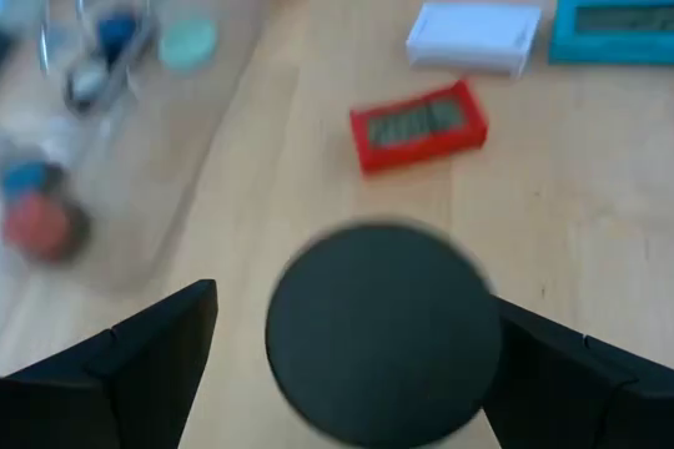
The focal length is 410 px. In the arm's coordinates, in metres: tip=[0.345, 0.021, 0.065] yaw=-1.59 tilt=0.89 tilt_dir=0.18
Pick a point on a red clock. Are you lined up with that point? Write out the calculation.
Red clock: pixel (416, 130)
Spot straight below the gripper: (330, 299)
Offset right in the image ~ 0.038 m
Offset up in the image ~ 0.106 m
Image right, in the arm's axes = (cos(yaw), sin(yaw)) = (cos(-1.59), sin(-1.59)) = (-0.019, -1.000)
Image up, in the arm's axes = (-sin(yaw), cos(yaw)) = (1.000, -0.019)
Move = offset right * image right + offset up * image up = 0.038 * (-0.019, -1.000) + 0.106 * (1.000, -0.019) = (0.105, -0.040) m
Target = tip + move = (0.345, 0.021) + (0.105, -0.040) = (0.450, -0.019) m
Distance to move = sqrt(0.105**2 + (-0.040)**2) = 0.112 m
Lined up (within 0.02 m)? 0.112 >= 0.02, so no
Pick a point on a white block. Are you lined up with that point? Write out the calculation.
White block: pixel (468, 35)
Spot straight below the gripper: (330, 299)
Offset right in the image ~ 0.074 m
Offset up in the image ~ 0.160 m
Image right, in the arm's axes = (cos(yaw), sin(yaw)) = (cos(-1.59), sin(-1.59)) = (-0.019, -1.000)
Image up, in the arm's axes = (-sin(yaw), cos(yaw)) = (1.000, -0.019)
Move = offset right * image right + offset up * image up = 0.074 * (-0.019, -1.000) + 0.160 * (1.000, -0.019) = (0.159, -0.077) m
Target = tip + move = (0.345, 0.021) + (0.159, -0.077) = (0.504, -0.056) m
Distance to move = sqrt(0.159**2 + (-0.077)**2) = 0.177 m
Lined up (within 0.02 m)? 0.177 >= 0.02, so no
